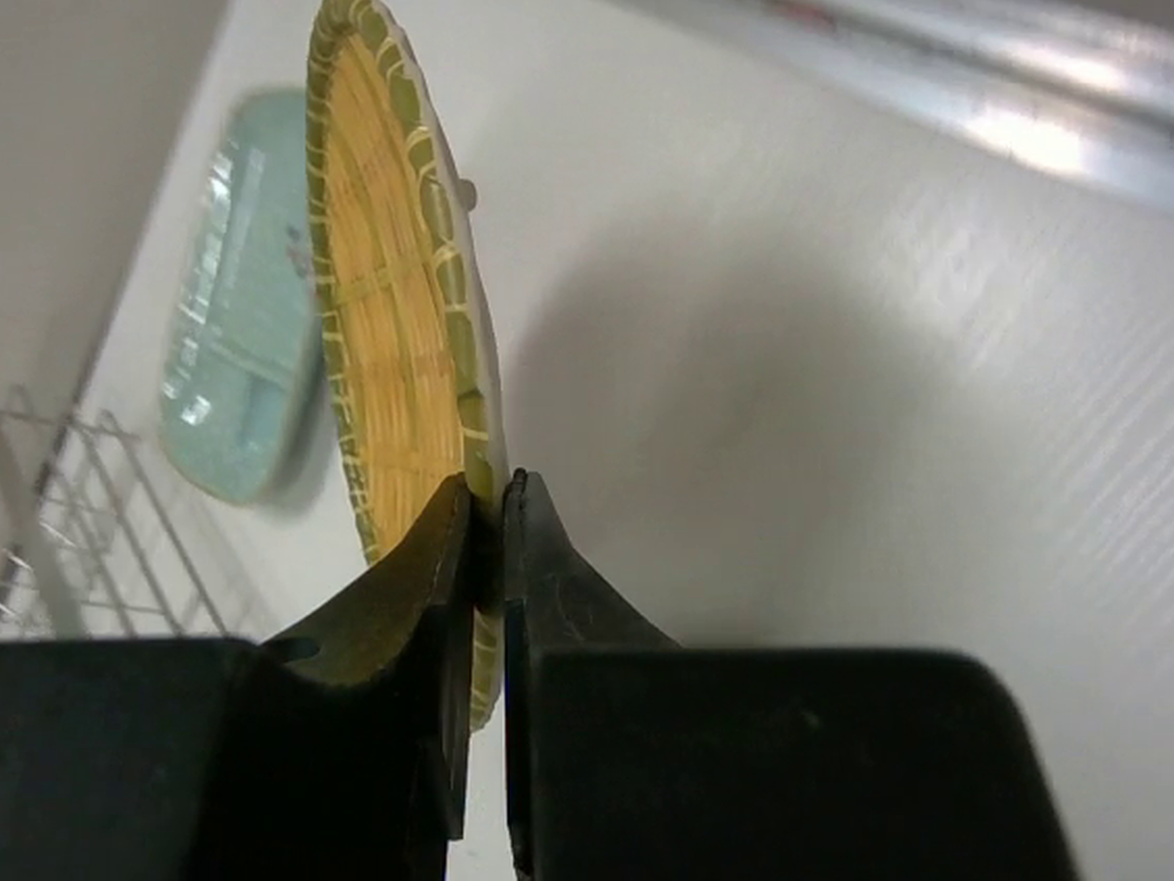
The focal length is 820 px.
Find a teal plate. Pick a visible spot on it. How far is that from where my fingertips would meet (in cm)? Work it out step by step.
Where the fingertips would meet: at (496, 494), depth ≈ 14.9 cm
Teal plate: at (242, 360), depth ≈ 45.4 cm
Forward = object depth - fingertip depth = 45.4 - 14.9 = 30.5 cm
Right of the fingertips ≈ -15.2 cm
Down from the fingertips ≈ -3.5 cm
Straight-line distance = sqrt(forward^2 + right^2 + down^2) = sqrt(30.5^2 + (-15.2)^2 + (-3.5)^2) = 34.3 cm
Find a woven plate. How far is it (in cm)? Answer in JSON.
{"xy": [408, 339], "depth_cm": 19.7}
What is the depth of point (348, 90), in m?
0.19
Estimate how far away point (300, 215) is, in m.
0.44
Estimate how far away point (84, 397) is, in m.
0.63
